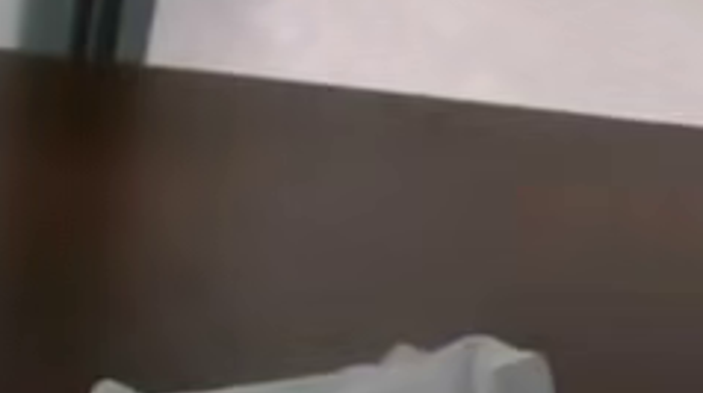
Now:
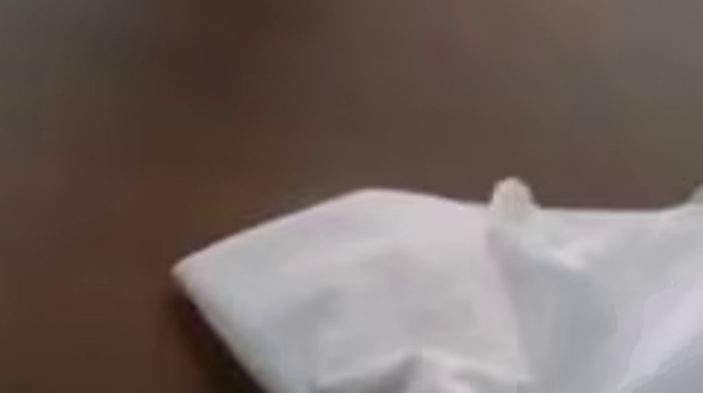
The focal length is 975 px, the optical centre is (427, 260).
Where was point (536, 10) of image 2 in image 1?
[142, 230]
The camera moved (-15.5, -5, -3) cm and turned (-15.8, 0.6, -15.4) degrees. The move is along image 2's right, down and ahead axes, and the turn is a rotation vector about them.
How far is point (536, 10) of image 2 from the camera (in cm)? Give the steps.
Match in image 1: (142, 230)
Lens distortion: small
Without the rotation = (142, 230) rotated by (15.8, -0.6, 15.4) degrees = (171, -129)
Disparity in x = 171 - 536 = -365 px
Pixels from centre = 171 - 427 = -256 px
Depth = (focal length · move right - pixels from centre · move ahead) / disparity = (975 · (-15.5) - (-256) · (-3)) / (-365) = (-15112.5 - 768) / (-365) = -15880.5 / (-365) = 43.5 cm
